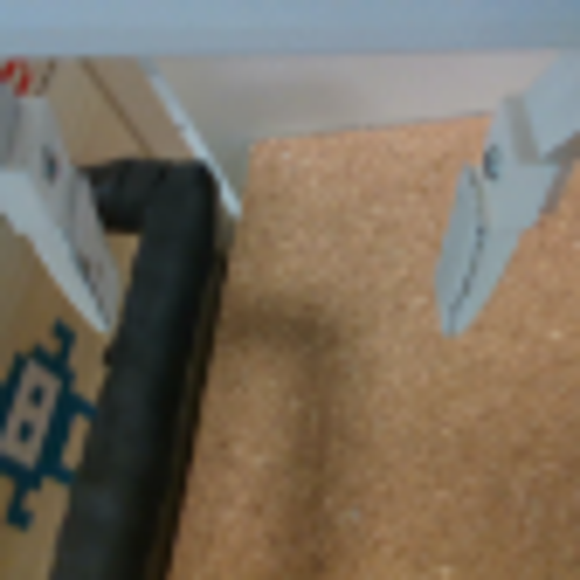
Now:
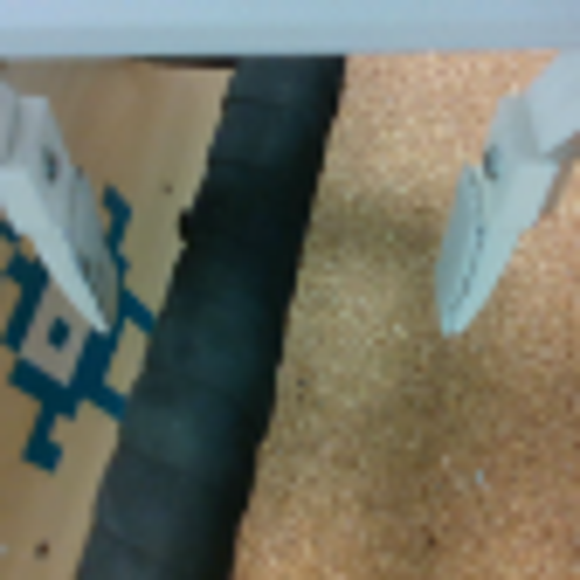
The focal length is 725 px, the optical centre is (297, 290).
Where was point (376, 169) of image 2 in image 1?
[275, 274]
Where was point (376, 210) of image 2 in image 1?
[275, 307]
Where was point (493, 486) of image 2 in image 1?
[362, 518]
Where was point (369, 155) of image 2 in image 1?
[269, 263]
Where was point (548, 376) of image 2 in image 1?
[401, 431]
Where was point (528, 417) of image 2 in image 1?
[386, 463]
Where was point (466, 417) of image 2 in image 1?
[342, 467]
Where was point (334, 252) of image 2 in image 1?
[244, 342]
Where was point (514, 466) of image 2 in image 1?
[376, 501]
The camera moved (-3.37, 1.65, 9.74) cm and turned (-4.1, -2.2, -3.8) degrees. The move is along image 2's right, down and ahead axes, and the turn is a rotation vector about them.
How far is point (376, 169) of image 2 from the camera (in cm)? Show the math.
Same point in image 1: (275, 274)
Lens distortion: small
With the camera's turn undone = (275, 274) rotated by (4.1, 2.2, 3.8) degrees = (306, 221)
Parallax in x = 306 − 376 = -70 px
Pixels from centre = 306 − 297 = 9 px
Depth = (focal length × move right − pixels from centre × move ahead) ÷ parallax = (725 × (-3.37) − 9 × 9.74) ÷ (-70) = (-2443.25 − 87.66) ÷ (-70) = -2530.91 ÷ (-70) = 36.2 cm
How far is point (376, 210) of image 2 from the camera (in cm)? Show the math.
Same point in image 1: (275, 307)
Lens distortion: small
With the camera's turn undone = (275, 307) rotated by (4.1, 2.2, 3.8) degrees = (303, 255)
Parallax in x = 303 − 376 = -73 px
Pixels from centre = 303 − 297 = 6 px
Depth = (focal length × move right − pixels from centre × move ahead) ÷ parallax = (725 × (-3.37) − 6 × 9.74) ÷ (-73) = (-2443.25 − 58.44) ÷ (-73) = -2501.69 ÷ (-73) = 34.3 cm
